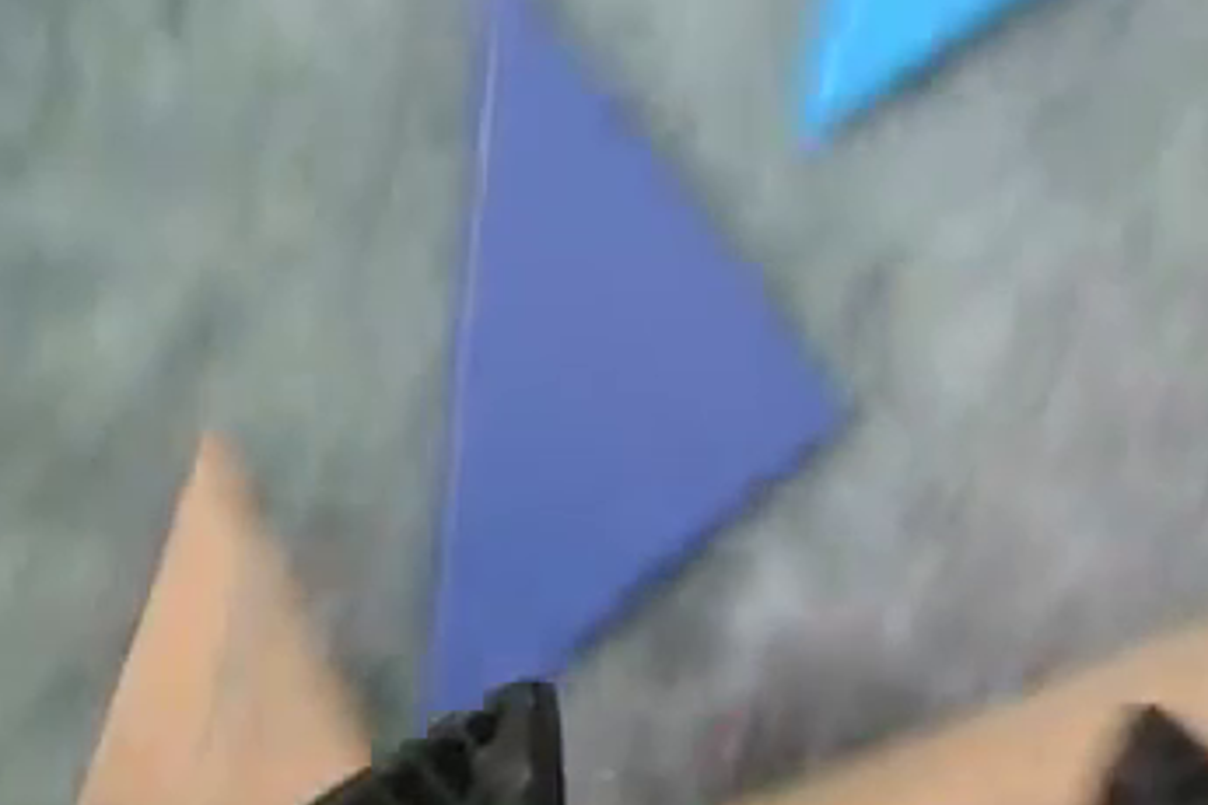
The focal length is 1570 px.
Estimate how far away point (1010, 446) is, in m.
0.14
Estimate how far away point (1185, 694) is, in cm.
14.2
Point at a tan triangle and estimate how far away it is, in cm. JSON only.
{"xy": [236, 729], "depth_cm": 14.3}
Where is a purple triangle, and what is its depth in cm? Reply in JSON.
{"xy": [639, 390], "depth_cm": 13.6}
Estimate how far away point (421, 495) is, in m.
0.14
